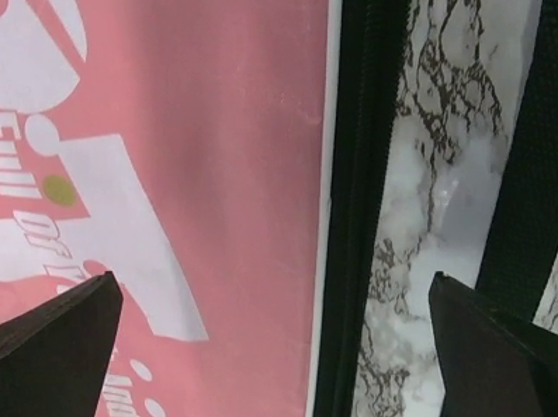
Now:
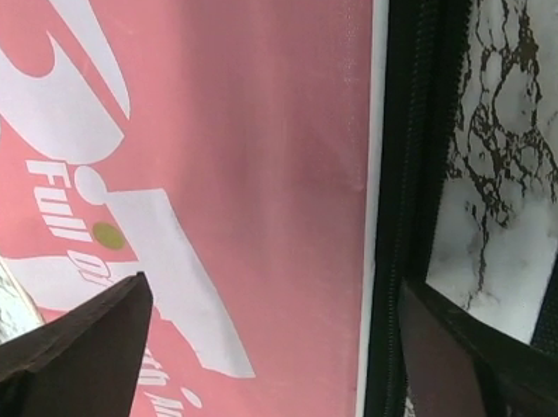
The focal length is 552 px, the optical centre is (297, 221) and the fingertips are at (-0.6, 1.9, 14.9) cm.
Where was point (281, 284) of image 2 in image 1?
[237, 232]
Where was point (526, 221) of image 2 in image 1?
[470, 157]
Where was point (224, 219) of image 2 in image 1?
[181, 165]
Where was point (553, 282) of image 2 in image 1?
[496, 218]
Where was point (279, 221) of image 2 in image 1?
[236, 163]
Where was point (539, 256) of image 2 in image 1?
[482, 193]
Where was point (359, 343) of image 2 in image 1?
[314, 291]
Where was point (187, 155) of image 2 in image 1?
[145, 96]
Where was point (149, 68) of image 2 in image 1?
[109, 5]
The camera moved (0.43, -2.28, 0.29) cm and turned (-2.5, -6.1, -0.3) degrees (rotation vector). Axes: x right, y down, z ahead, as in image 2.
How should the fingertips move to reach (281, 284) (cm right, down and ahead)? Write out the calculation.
Same point in image 1: (237, 232)
Lens distortion: small
Corrected for the turn = (237, 232) rotated by (2.5, 6.1, 0.3) degrees = (296, 208)
Parallax in y = 208 - 284 = -76 px
Pixels from centre = 208 - 221 = -13 px
Depth = (focal length * move down - pixels from centre * move ahead) / parallax = (552 * (-2.28) - (-13) * 0.29) / (-76) = (-1258.56 - (-3.77)) / (-76) = -1254.79 / (-76) = 16.5 cm
Right of the camera = (x - centre x) * depth / focal length = (281 - 297) * 16.5 / 552 = -0.5 cm
Down from the camera = (y - centre y) * depth / focal length = (284 - 221) * 16.5 / 552 = 1.9 cm
From the fingertips = (right, down, depth) - fingertips = (-0.5, 1.9, 16.5) - (-0.6, 1.9, 14.9) = (0.1, 0.0, 1.6) cm
Would the fingertips close on that exact spot? maybe
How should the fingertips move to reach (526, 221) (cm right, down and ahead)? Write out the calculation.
Same point in image 1: (470, 157)
Lens distortion: small
Corrected for the turn = (470, 157) rotated by (2.5, 6.1, 0.3) degrees = (539, 130)
Parallax in y = 130 - 221 = -91 px
Pixels from centre = 130 - 221 = -91 px
Depth = (focal length * move down - pixels from centre * move ahead) / parallax = (552 * (-2.28) - (-91) * 0.29) / (-91) = (-1258.56 - (-26.39)) / (-91) = -1232.17 / (-91) = 13.5 cm
Right of the camera = (x - centre x) * depth / focal length = (526 - 297) * 13.5 / 552 = 5.6 cm
Down from the camera = (y - centre y) * depth / focal length = (221 - 221) * 13.5 / 552 = 0.0 cm
From the fingertips = (right, down, depth) - fingertips = (5.6, 0.0, 13.5) - (-0.6, 1.9, 14.9) = (6.2, -1.9, -1.4) cm
Would the fingertips close on that exact spot? no
